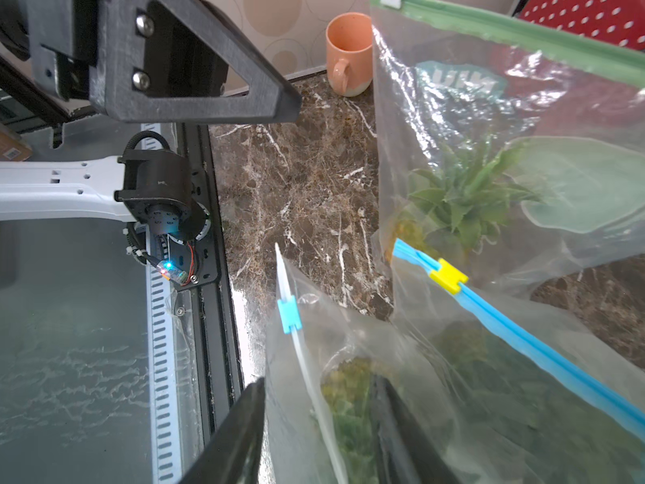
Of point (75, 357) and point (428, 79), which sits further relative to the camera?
point (75, 357)

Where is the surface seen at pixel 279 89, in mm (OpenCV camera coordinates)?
(-20, -68, 129)

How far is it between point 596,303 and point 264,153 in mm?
561

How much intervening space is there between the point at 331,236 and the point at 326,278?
6.6 cm

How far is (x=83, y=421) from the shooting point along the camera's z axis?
368mm

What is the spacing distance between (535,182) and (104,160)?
441mm

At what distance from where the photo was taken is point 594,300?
395mm

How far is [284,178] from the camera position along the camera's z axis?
479 millimetres

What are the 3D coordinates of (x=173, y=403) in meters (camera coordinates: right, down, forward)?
(-0.207, 0.209, 0.371)

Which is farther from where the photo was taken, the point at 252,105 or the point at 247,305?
the point at 247,305

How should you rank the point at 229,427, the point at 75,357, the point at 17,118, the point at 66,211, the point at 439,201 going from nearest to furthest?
1. the point at 229,427
2. the point at 439,201
3. the point at 66,211
4. the point at 75,357
5. the point at 17,118

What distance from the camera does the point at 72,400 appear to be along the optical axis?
1.238 feet

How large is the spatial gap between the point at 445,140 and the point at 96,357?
0.523 metres

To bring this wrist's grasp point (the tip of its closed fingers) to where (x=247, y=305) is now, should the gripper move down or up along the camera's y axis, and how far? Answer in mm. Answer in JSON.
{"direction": "down", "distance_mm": 41}

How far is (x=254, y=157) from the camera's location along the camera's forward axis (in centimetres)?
49.7

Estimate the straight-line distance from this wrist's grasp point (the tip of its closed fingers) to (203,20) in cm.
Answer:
15.0

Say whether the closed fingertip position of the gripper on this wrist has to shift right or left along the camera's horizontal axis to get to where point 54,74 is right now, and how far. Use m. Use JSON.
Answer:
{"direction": "left", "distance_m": 0.118}

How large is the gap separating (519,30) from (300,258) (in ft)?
1.121

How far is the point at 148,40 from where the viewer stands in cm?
12.0

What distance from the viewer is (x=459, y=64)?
0.594 ft

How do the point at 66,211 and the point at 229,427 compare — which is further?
the point at 66,211

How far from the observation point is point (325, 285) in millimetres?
416

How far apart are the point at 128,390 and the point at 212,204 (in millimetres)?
285

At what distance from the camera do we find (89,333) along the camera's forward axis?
1.331 feet

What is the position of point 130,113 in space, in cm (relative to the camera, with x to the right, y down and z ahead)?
(-9.4, -5.8, 12.9)

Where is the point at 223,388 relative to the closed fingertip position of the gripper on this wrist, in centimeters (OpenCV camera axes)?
(-13.7, 14.1, 28.2)

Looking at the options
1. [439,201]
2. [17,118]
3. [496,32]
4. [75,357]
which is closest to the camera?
[496,32]
